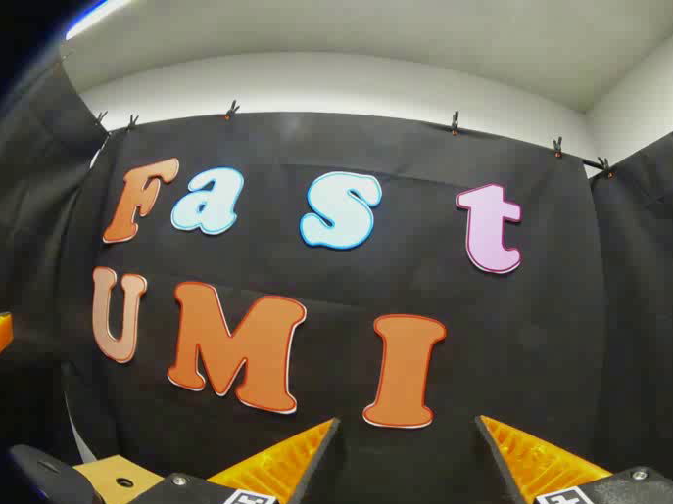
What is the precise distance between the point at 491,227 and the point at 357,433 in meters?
0.678

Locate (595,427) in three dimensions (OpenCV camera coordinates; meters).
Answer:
(0.661, 0.530, 0.495)

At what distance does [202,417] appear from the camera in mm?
643

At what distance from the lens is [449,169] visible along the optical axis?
2.802 ft

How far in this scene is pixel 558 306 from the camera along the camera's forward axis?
0.661 metres

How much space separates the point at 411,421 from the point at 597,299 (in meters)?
0.641

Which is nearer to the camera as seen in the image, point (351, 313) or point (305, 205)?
point (351, 313)

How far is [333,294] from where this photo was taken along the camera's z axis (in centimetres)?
71.5

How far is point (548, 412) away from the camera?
547 mm

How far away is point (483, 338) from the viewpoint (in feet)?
2.128

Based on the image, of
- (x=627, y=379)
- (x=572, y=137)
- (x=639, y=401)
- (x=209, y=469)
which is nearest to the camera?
(x=639, y=401)

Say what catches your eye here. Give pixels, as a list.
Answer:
- rice cooker (58, 479)

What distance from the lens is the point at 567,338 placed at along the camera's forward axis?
2.037ft

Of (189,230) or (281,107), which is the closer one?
(189,230)

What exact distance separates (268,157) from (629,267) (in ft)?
3.740

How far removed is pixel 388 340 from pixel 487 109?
1.909 m

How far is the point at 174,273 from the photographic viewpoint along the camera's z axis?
78.0cm

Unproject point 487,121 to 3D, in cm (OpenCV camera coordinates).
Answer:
(90.0, -97.9, 169.1)
